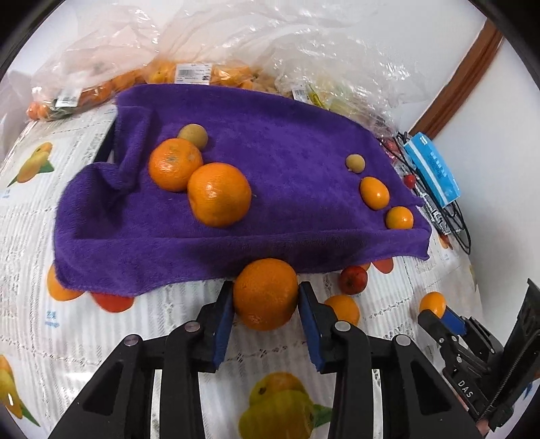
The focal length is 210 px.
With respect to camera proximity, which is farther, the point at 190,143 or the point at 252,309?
the point at 190,143

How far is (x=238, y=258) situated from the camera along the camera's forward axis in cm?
11.6

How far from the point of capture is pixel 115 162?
0.134m

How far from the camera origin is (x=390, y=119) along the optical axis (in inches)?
9.67

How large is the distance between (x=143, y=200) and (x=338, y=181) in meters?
0.198

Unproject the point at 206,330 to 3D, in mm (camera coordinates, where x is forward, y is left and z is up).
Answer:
(76, 24, -39)

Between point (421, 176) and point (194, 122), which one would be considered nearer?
point (194, 122)

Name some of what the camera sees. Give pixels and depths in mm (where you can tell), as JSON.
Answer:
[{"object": "patterned tablecloth", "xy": [30, 216]}, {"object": "purple towel", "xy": [270, 142], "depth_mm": 218}]

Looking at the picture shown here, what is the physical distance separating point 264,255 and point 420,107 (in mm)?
686

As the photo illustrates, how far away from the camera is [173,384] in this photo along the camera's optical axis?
1.86 inches

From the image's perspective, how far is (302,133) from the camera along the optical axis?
0.825 ft

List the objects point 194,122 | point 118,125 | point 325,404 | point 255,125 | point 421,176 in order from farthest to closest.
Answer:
point 421,176
point 255,125
point 194,122
point 118,125
point 325,404

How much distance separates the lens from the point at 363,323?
15.2 centimetres

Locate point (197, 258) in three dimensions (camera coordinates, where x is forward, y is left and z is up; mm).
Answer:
(107, 37, -13)

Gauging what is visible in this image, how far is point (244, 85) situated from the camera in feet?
0.812

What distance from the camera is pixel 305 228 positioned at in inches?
6.85

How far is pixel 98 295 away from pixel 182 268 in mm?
67
